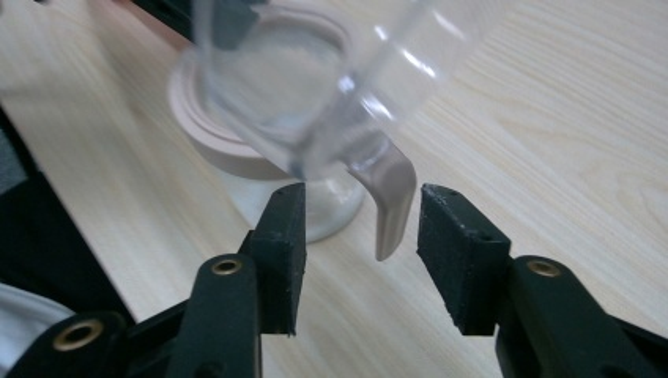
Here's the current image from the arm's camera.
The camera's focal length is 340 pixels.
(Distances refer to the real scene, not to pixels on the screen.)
<question>How far is the point at (569, 172) located from the point at (651, 155)? No need to be exact.</question>
<answer>6 cm</answer>
<question>Note to self: check how much farther the point at (131, 166) is from the camera than the point at (519, 333). No need to be exact.</question>
<answer>16 cm</answer>
<question>Report the depth value at the point at (569, 172). No need to be exact.</question>
<answer>21 cm</answer>
